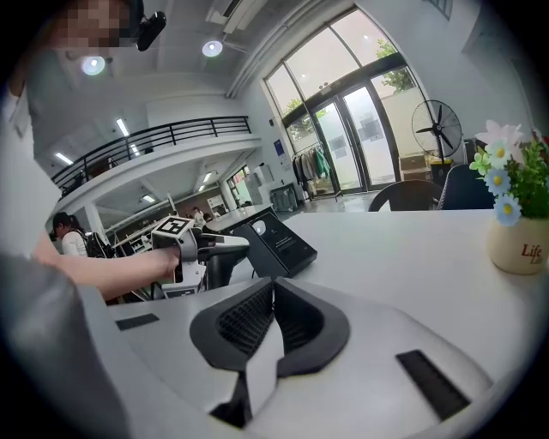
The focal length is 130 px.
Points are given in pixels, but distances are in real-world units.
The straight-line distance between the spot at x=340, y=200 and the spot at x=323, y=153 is 49.4 in.
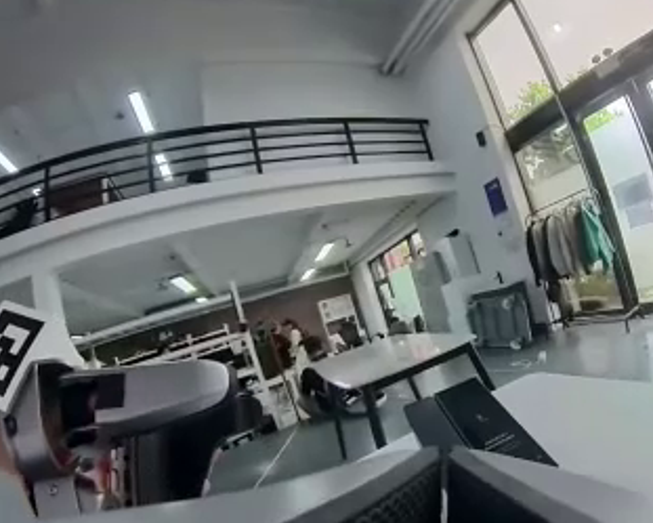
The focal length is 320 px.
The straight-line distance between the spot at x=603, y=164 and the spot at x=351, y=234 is 160.4 in.
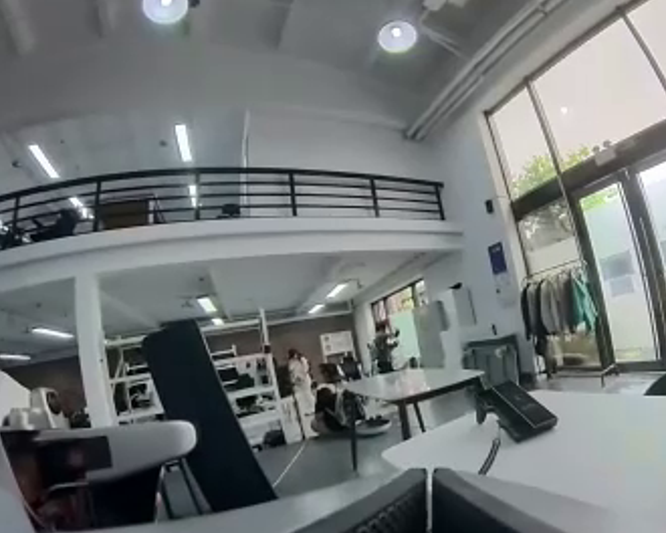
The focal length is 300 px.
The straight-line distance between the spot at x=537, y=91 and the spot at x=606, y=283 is 118.7 in.
